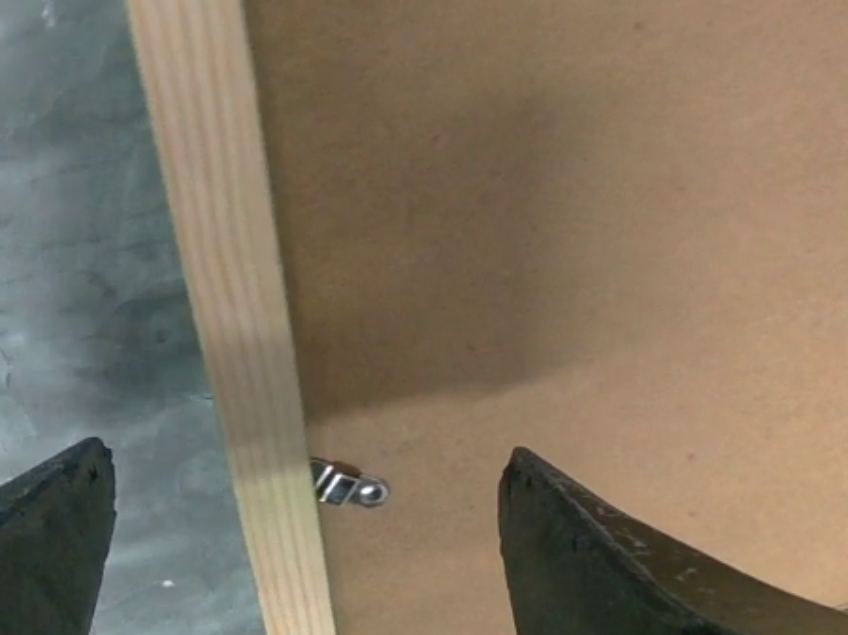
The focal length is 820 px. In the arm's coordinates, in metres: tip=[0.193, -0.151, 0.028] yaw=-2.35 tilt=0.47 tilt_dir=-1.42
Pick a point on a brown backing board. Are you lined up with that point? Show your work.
Brown backing board: pixel (703, 155)
Going straight down, the gripper lands at: (294, 432)
Gap right in the picture ≈ 0.088 m
Gap up in the picture ≈ 0.046 m
Picture right, in the arm's axes = (cos(yaw), sin(yaw)) = (cos(-2.35), sin(-2.35)) = (-0.703, -0.711)
Picture up, in the arm's axes = (-sin(yaw), cos(yaw)) = (0.711, -0.703)
Move = gap right · picture right + gap up · picture up = 0.088 · (-0.703, -0.711) + 0.046 · (0.711, -0.703) = (-0.029, -0.095) m
Goal = tip + move = (0.193, -0.151) + (-0.029, -0.095) = (0.164, -0.246) m
Length of the move = √((-0.029)² + (-0.095)²) = 0.099 m
Lined up (within 0.02 m)? 0.099 ≥ 0.02, so no
